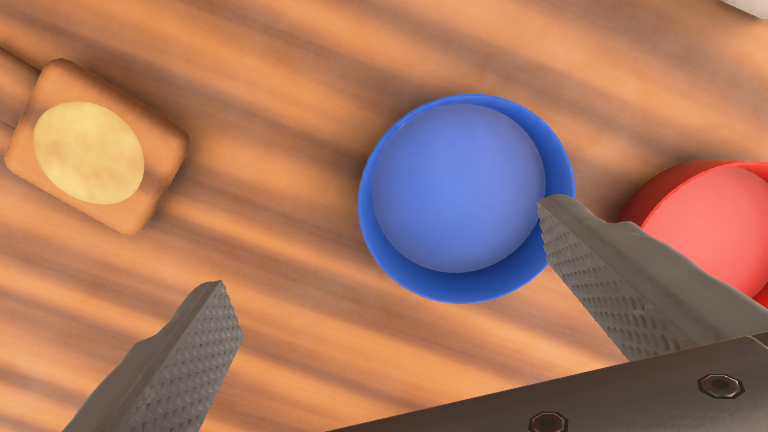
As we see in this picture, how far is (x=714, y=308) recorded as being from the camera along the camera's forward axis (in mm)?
94

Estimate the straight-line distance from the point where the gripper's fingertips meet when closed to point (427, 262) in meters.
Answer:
0.106

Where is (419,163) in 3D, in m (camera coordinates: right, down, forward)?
(0.018, -0.027, 0.272)

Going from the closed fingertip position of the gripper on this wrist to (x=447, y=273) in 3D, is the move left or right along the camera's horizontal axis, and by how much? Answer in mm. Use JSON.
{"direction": "right", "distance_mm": 34}

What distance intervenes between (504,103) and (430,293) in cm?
10.0

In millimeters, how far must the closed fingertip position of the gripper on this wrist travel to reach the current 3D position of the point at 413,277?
92

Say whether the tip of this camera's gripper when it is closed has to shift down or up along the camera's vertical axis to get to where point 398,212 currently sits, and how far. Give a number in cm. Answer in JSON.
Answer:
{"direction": "up", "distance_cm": 2.1}

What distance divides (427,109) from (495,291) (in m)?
0.098

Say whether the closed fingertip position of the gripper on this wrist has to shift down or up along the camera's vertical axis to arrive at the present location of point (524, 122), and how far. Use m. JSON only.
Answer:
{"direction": "up", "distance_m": 0.065}

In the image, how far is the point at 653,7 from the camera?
26.0 cm

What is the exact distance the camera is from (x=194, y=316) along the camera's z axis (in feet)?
0.518

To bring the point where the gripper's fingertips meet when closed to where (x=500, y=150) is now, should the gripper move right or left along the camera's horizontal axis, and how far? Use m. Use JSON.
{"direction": "right", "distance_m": 0.059}

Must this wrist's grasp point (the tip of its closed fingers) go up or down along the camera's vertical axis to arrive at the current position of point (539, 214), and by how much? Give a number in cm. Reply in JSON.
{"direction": "up", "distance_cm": 2.0}

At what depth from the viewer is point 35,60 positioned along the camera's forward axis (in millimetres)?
264

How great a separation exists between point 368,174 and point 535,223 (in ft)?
0.313

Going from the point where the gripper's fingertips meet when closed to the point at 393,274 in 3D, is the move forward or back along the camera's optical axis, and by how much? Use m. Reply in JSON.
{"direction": "forward", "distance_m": 0.079}

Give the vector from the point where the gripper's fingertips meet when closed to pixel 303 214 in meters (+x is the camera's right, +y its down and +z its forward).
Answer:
(-0.044, -0.020, 0.104)

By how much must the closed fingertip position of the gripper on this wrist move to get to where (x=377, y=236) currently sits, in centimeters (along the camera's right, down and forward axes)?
(-0.4, -0.9, 8.7)

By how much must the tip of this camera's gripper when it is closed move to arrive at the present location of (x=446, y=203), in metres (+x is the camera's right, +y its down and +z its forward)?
(0.033, -0.026, 0.093)

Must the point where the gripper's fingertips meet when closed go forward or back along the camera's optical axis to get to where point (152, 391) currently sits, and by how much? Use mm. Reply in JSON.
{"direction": "back", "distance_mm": 59}
